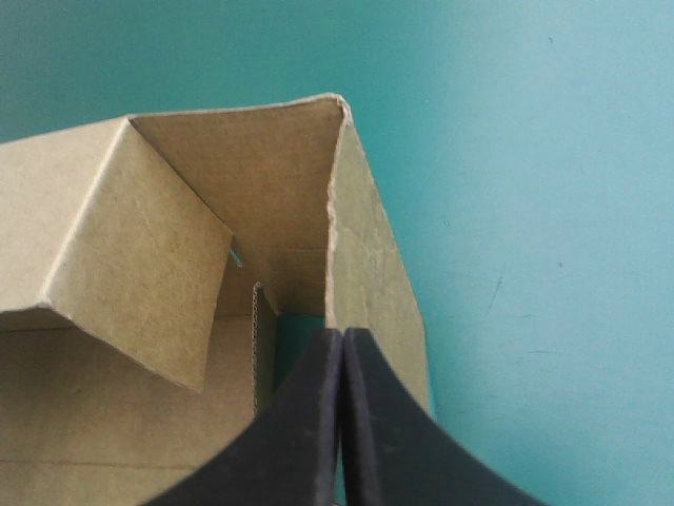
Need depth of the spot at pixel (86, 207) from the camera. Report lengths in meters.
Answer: It's roughly 0.176 m from the lens.
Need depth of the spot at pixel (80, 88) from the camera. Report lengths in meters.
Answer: It's roughly 0.525 m from the lens.
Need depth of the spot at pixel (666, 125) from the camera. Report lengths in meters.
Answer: It's roughly 0.331 m from the lens.
